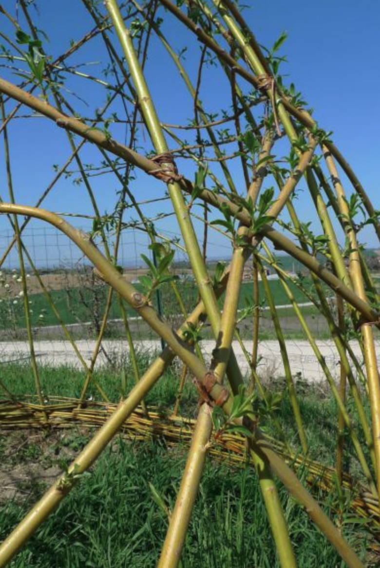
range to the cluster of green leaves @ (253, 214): 135.8 cm
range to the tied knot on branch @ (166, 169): 136.2 cm
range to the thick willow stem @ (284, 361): 231.6 cm
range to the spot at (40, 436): 300.3 cm
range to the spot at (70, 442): 290.2 cm
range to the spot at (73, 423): 300.7 cm
